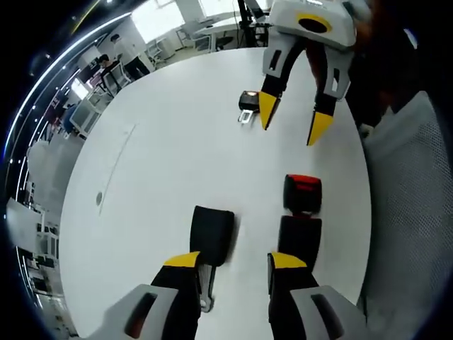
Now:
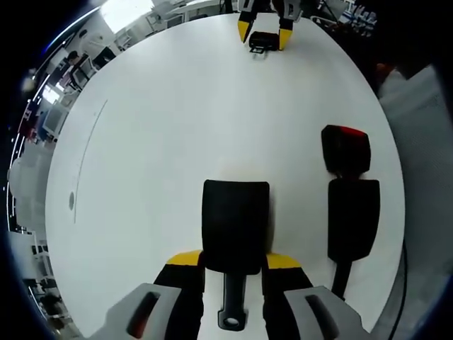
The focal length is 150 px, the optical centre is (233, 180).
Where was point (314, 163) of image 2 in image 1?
[274, 202]
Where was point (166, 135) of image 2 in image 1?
[177, 168]
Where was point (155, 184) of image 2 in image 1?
[165, 201]
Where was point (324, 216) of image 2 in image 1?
[275, 241]
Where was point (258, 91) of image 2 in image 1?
[245, 141]
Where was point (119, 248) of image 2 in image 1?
[132, 240]
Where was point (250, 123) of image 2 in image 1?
[233, 168]
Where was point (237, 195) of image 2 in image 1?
[209, 216]
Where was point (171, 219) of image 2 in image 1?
[172, 225]
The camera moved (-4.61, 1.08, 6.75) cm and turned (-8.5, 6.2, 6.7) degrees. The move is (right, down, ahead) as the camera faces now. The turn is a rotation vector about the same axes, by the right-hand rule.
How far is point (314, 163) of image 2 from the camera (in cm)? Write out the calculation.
In image 1: (274, 202)
Lens distortion: too large to triangulate
Depth by eye ≈ 13.3 cm
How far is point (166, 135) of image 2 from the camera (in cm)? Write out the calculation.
In image 1: (177, 168)
Lens distortion: too large to triangulate
Depth by eye ≈ 16.3 cm
